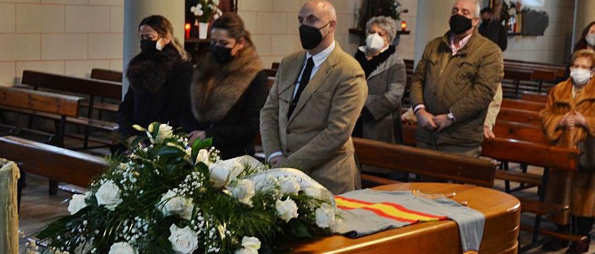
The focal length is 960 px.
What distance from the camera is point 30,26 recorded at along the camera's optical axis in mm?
10593

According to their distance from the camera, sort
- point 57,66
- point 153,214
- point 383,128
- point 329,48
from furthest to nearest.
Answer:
point 57,66 > point 383,128 > point 329,48 > point 153,214

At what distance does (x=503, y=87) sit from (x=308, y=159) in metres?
11.4

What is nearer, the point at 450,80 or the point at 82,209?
the point at 82,209

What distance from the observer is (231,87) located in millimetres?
4946

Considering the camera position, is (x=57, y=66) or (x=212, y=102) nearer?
(x=212, y=102)

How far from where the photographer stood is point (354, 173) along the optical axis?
14.1 ft

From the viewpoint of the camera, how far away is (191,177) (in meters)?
2.60

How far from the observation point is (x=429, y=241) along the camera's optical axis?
313 cm

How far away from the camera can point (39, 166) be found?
5282 mm

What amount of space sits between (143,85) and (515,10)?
15330 mm

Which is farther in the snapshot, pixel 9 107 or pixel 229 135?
pixel 9 107

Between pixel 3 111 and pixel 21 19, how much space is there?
4.40 ft

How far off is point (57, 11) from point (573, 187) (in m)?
6.72

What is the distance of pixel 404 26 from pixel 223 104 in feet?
37.0

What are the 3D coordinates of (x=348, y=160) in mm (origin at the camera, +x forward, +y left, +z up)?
(4256, -226, -150)

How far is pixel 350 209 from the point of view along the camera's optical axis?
10.8ft

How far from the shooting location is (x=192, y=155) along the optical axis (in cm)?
267

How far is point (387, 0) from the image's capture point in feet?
50.8

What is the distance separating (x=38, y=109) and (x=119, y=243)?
553cm

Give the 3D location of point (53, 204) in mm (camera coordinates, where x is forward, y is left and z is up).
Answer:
(6855, 1725, -552)

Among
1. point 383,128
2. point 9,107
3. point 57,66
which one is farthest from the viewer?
point 57,66

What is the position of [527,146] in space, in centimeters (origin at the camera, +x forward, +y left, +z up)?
(609, -147, -12)
